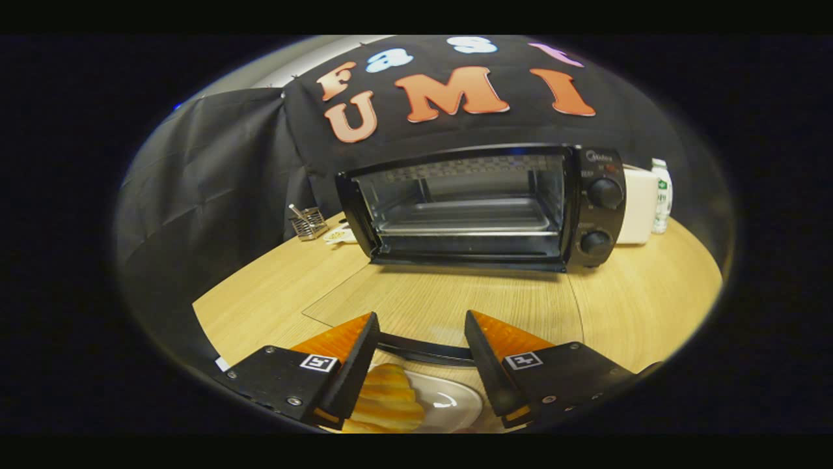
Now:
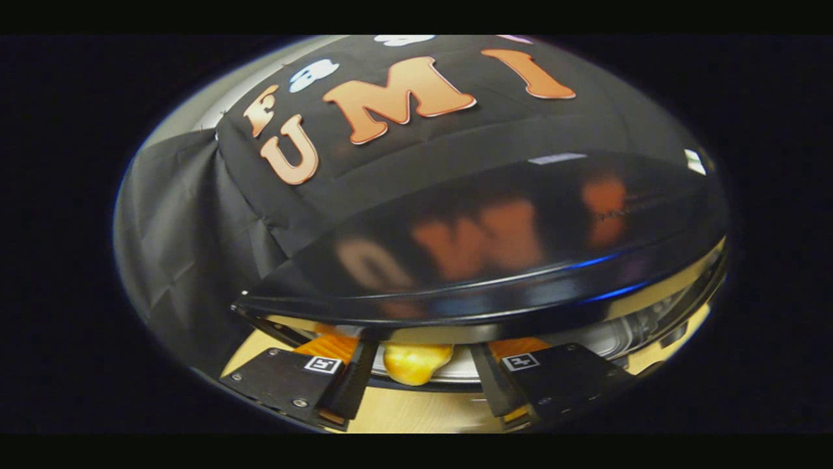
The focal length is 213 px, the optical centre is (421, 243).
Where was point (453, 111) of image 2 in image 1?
[490, 112]
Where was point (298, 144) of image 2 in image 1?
[363, 113]
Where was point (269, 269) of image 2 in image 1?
[298, 210]
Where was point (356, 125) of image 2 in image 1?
[415, 108]
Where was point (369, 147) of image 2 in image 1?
[419, 126]
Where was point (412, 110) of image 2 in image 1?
[460, 106]
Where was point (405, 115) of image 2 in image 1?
[454, 109]
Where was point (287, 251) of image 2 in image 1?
[316, 194]
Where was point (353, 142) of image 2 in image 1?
[409, 119]
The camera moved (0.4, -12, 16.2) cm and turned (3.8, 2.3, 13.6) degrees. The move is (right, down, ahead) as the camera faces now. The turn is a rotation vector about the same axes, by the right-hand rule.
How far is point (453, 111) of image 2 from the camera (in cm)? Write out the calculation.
Match in image 1: (490, 112)
Lens distortion: too large to triangulate
Depth by eye ≈ 45.1 cm
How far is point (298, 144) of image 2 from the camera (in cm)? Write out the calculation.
Match in image 1: (363, 113)
Lens distortion: too large to triangulate
Depth by eye ≈ 59.5 cm
